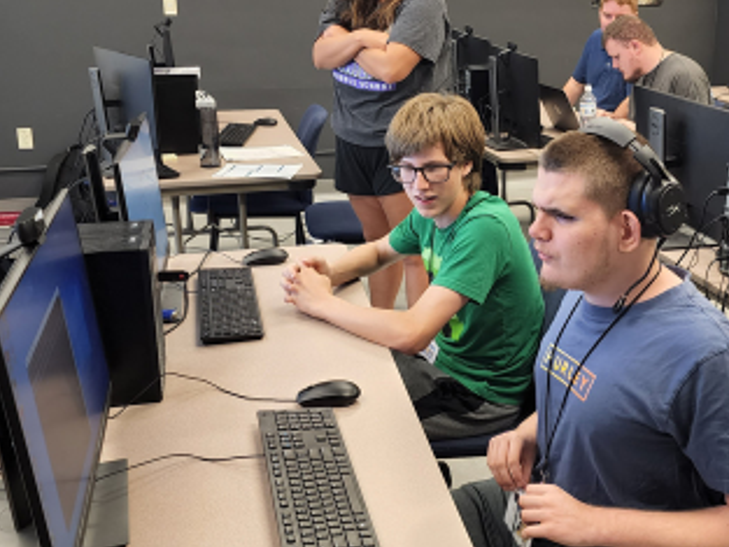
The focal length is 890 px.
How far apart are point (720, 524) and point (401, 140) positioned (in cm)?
105

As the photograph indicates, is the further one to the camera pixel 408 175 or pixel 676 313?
pixel 408 175

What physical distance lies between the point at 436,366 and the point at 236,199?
202 cm

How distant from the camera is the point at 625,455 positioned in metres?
1.25

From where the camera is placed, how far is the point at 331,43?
120 inches

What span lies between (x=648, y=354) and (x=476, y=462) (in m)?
1.54

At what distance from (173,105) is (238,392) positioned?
222 centimetres

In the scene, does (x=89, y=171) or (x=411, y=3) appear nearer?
(x=89, y=171)

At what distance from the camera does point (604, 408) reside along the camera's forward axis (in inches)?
49.5

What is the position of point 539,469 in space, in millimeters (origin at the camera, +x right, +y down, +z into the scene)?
(290, 324, 1470)

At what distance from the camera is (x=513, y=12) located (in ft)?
19.5

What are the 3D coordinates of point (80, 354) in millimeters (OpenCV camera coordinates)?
(-398, 114, 1351)

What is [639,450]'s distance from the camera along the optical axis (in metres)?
1.23

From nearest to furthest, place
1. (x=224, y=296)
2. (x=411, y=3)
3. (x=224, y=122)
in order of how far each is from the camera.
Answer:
(x=224, y=296) → (x=411, y=3) → (x=224, y=122)

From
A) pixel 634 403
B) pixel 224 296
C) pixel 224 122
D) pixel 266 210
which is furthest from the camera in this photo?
pixel 224 122

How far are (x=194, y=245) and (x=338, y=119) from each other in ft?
5.42

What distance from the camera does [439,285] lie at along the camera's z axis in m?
1.84

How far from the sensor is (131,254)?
158 centimetres

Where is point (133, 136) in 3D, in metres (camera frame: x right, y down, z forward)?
(-0.51, -0.31, 2.09)

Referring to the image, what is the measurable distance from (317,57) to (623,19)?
1401mm

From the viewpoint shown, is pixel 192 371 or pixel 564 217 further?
pixel 192 371

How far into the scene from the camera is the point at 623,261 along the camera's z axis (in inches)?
50.1

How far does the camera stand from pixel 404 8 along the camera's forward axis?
2.95 metres
